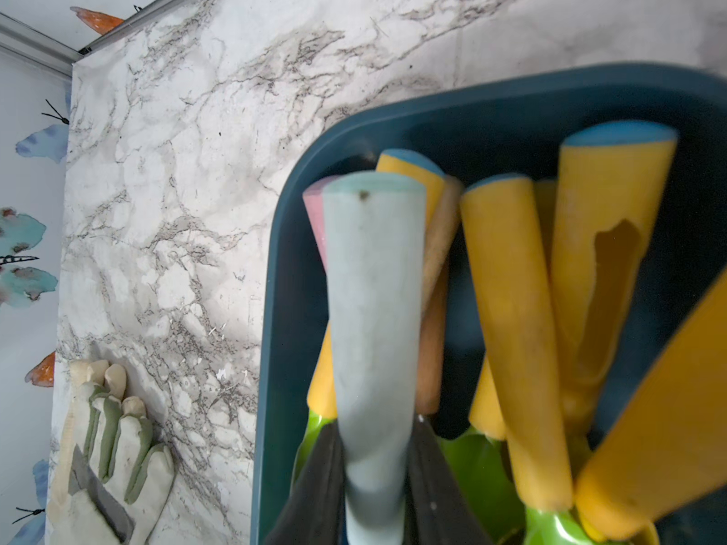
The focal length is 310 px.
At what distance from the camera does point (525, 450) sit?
10.0 cm

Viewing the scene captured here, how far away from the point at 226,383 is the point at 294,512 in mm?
216

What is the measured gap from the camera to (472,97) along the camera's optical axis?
0.321ft

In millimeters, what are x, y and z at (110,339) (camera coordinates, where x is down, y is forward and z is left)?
(69, 344, 283)

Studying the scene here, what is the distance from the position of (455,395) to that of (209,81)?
305mm

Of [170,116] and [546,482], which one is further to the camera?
[170,116]

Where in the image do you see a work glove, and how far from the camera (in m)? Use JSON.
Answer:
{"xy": [118, 448], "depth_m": 0.295}

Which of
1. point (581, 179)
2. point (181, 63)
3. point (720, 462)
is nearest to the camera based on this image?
point (720, 462)

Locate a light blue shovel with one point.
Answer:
(375,307)

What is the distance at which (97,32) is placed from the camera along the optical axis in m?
0.396

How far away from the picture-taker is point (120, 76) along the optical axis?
1.131 ft

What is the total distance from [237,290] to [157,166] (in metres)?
0.163

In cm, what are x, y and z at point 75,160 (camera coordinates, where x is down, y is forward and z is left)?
(-13.5, 39.6, 37.2)

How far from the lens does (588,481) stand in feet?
0.308

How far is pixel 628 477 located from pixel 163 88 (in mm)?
414

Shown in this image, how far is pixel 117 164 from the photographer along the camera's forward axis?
1.126ft

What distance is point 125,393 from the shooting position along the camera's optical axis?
0.326m

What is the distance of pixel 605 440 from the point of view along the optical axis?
0.091 m

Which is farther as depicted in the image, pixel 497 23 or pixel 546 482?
pixel 497 23
